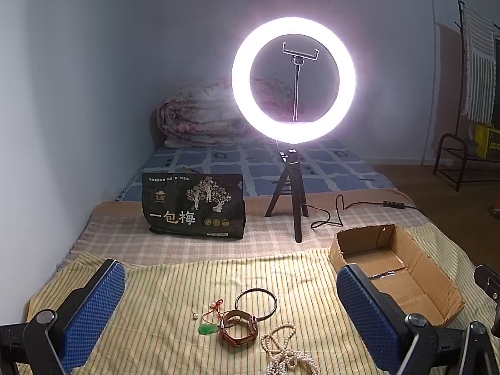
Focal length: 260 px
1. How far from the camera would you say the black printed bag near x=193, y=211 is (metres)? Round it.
0.57 m
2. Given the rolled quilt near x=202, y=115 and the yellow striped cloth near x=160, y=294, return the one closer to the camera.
the yellow striped cloth
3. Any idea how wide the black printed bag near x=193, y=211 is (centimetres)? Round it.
15 cm
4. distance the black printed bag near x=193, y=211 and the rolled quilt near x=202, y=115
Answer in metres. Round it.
0.78 m
